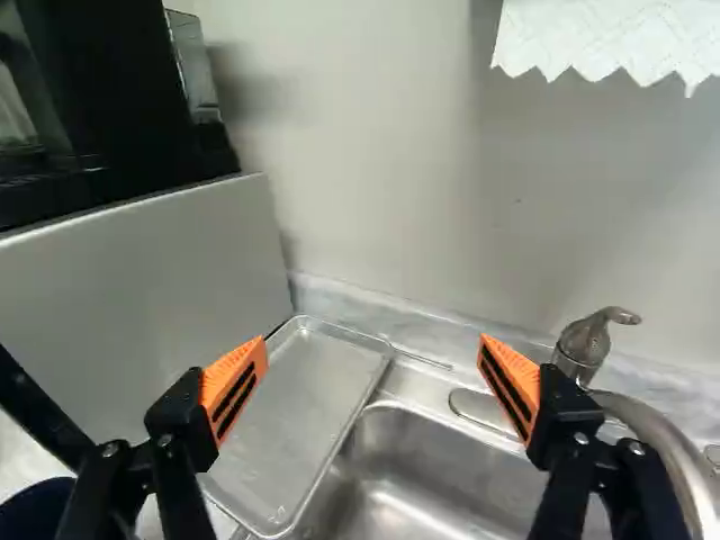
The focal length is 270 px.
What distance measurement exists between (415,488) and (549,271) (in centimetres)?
43.6

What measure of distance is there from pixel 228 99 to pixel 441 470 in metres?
0.737

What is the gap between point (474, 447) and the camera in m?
0.400

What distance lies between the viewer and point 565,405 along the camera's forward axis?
107 mm

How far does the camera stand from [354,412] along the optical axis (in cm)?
40.7

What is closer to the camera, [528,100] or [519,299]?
[528,100]

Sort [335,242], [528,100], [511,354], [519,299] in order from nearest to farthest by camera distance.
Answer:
[511,354], [528,100], [519,299], [335,242]

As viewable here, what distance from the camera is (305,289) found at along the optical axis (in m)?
0.590

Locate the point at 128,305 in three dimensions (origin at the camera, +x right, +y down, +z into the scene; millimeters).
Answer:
(-272, 28, 299)

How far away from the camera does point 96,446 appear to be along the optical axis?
28.9 centimetres

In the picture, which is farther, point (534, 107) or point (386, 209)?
point (386, 209)

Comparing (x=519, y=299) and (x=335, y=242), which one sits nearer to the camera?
(x=519, y=299)

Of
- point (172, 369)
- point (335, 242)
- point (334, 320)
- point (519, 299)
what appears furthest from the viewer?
point (334, 320)

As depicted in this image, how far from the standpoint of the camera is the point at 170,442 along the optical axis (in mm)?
100

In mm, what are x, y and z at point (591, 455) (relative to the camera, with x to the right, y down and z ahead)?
(82, 65, 98)

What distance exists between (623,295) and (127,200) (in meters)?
0.632

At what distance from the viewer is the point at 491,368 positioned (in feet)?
0.537

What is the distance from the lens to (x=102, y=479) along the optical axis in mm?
89

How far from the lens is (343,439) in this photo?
1.202 ft

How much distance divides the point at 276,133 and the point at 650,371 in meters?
0.693

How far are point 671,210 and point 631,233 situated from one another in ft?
0.139

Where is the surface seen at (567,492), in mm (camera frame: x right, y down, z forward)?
(65, 69, 86)

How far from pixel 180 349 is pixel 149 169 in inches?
9.15
